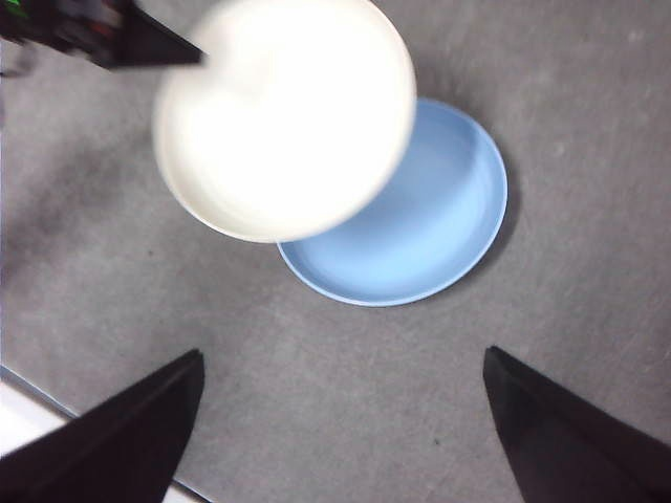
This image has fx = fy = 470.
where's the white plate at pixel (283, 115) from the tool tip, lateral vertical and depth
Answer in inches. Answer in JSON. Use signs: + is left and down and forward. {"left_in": 1.8, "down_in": -1.4, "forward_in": 10.8}
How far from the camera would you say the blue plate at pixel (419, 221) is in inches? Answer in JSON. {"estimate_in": 15.9}
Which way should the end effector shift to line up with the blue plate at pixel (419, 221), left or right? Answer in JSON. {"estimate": "right"}
